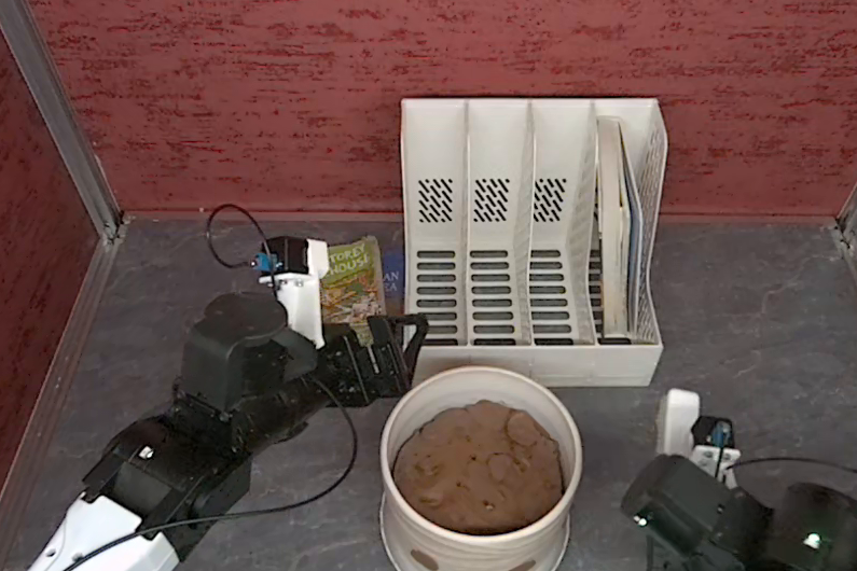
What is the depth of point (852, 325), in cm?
112.2
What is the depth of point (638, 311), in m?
1.037
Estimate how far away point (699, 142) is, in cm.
115.8
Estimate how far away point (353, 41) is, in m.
1.023
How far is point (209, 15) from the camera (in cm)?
99.9
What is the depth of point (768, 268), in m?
1.185
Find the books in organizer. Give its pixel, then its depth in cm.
(620, 218), 91.8 cm
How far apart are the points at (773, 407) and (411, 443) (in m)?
0.496
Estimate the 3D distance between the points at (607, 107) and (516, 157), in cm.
13.4
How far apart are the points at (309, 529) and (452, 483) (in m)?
0.203
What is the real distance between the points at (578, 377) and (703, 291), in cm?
25.9
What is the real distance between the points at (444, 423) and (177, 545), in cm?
42.6
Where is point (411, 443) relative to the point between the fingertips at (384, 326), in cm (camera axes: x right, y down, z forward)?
1.8, 13.8, 15.6
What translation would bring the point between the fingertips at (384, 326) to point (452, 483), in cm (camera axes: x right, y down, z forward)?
6.4, 17.1, 10.6
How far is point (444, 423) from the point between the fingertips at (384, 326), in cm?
21.4
